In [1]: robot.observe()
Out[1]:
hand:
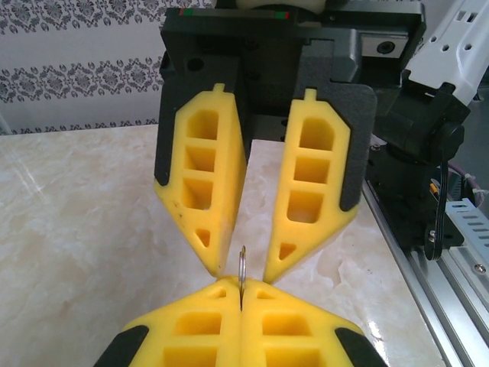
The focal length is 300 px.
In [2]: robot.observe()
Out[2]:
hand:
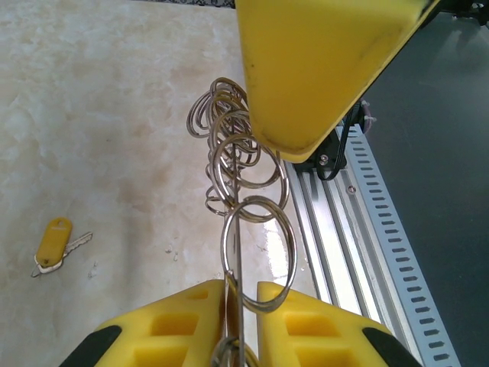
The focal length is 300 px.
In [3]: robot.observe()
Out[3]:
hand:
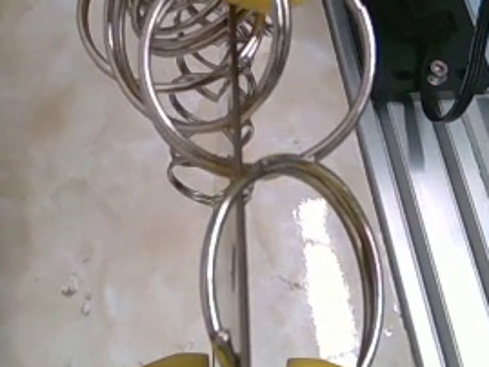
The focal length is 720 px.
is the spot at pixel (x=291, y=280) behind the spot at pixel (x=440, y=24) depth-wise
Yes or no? No
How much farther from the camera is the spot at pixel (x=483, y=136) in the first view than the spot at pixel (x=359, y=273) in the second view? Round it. 17 cm
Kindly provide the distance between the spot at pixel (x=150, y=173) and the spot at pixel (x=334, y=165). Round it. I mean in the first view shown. About 43 cm
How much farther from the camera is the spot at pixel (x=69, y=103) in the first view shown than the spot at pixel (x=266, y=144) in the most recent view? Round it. 31 cm
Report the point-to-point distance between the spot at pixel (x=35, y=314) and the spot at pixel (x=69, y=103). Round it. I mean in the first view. About 50 cm
